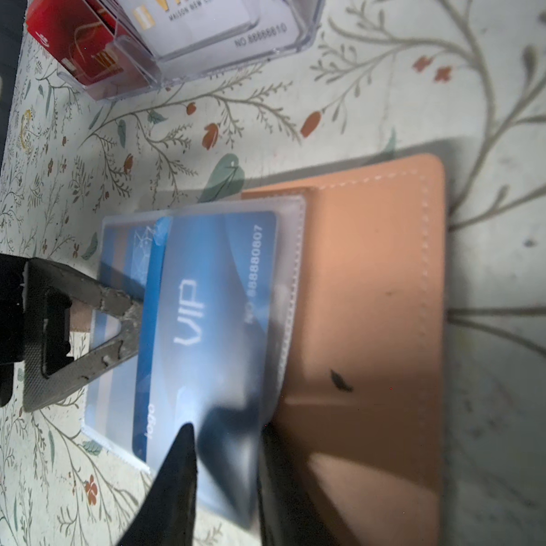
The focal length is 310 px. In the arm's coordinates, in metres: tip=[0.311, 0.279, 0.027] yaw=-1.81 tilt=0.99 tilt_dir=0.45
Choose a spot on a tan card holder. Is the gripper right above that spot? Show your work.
Tan card holder: at (373, 307)
Going straight down, the gripper lands at: (224, 441)
Error right in the image ≈ 0.046 m
Error up in the image ≈ 0.036 m
Image right, in the arm's axes = (cos(yaw), sin(yaw)) = (cos(-1.81), sin(-1.81)) = (-0.237, -0.972)
Image up, in the arm's axes = (-sin(yaw), cos(yaw)) = (0.972, -0.237)
Move = error right · image right + error up · image up = 0.046 · (-0.237, -0.972) + 0.036 · (0.972, -0.237) = (0.024, -0.053) m
New position = tip + move = (0.311, 0.279) + (0.024, -0.053) = (0.335, 0.226) m
Distance to move = √(0.024² + (-0.053)²) = 0.058 m
Lined up (within 0.02 m)? 0.058 ≥ 0.02, so no
